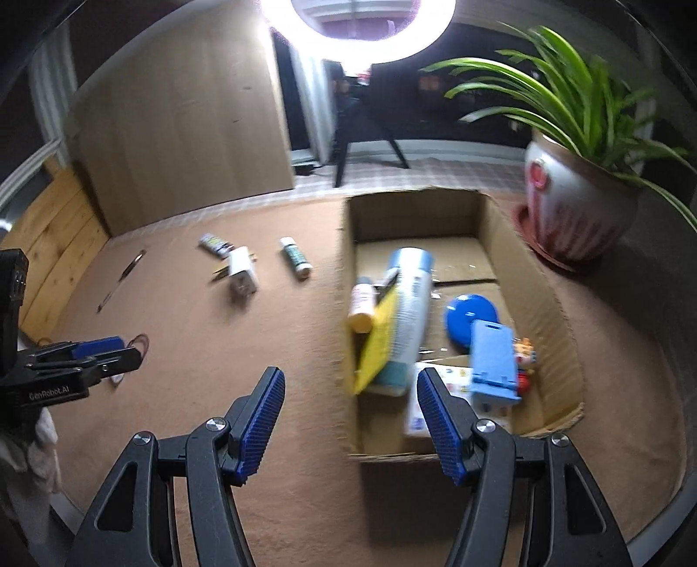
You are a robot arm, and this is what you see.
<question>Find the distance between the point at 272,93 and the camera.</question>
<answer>around 33.1 centimeters</answer>
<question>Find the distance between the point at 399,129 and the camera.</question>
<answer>around 48.8 centimeters</answer>
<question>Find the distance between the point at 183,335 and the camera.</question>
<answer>around 27.5 centimeters</answer>
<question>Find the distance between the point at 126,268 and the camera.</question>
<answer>around 37.7 centimeters</answer>
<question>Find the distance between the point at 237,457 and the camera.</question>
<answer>around 6.4 centimeters</answer>
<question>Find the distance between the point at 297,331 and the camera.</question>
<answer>around 26.0 centimeters</answer>
